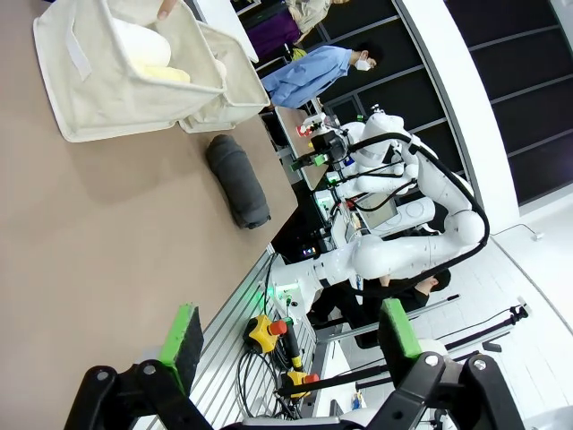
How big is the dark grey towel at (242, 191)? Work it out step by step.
Actual size ≈ 21.4 cm
Edges: (216, 136), (259, 226)
Size in the image = sqrt((259 - 216)^2 + (226 - 136)^2) = 100 px
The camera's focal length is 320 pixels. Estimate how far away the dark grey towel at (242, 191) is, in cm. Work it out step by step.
Distance = focal length * actual size / size in the image = 320 * 21.4 / 100 = 68.5 cm
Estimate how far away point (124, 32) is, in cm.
39.3
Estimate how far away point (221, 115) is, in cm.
64.8
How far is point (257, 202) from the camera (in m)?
0.677
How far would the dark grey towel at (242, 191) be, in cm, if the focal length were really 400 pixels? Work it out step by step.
Distance = focal length * actual size / size in the image = 400 * 21.4 / 100 = 85.6 cm
